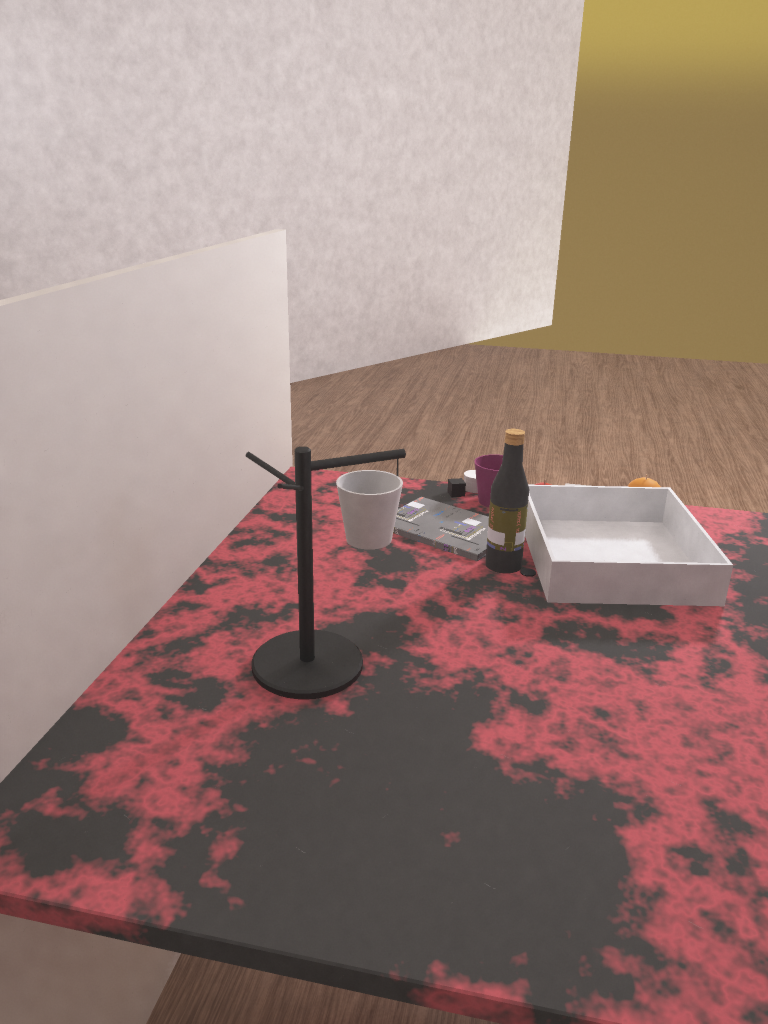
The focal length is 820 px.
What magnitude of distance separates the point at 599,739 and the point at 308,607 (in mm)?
384

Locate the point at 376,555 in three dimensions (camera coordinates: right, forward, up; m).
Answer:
(-0.013, 1.381, -0.073)

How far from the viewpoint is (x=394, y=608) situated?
48.17 inches

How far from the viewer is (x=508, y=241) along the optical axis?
19.457ft

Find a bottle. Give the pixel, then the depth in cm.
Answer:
(508, 508), 128.5 cm

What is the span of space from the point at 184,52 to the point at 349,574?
3.469m

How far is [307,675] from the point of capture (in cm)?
104.1

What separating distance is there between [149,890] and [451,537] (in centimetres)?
80.5

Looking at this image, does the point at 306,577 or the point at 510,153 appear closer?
the point at 306,577

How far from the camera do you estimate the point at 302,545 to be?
0.999 meters

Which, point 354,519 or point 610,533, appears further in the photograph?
point 610,533

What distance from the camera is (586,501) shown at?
1503 mm

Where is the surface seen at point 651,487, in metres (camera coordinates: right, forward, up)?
(0.487, 1.495, 0.045)

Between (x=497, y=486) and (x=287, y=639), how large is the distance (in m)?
0.412

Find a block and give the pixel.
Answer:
(456, 487)

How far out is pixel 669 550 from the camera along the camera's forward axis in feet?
4.633

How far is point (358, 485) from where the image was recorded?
3.415 ft

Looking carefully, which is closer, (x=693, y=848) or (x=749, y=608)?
(x=693, y=848)

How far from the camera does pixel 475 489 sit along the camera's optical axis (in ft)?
5.368
